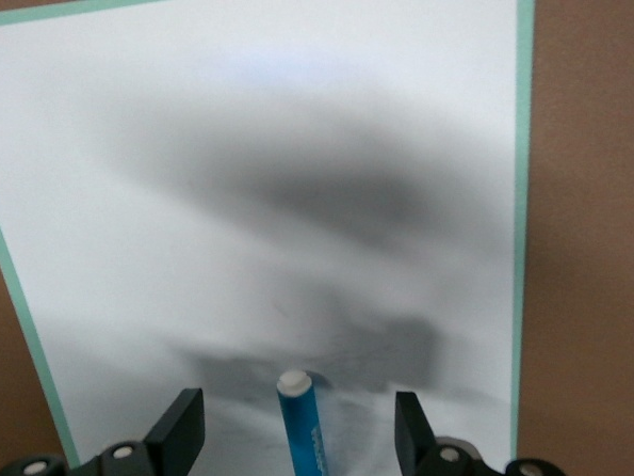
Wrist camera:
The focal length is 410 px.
Along the tool axis, the blue marker sits beyond the tool tip by eleven millimetres.
Measured in the wrist cam image, the blue marker's vertical distance from the end effector's aim line is twenty-two millimetres down.
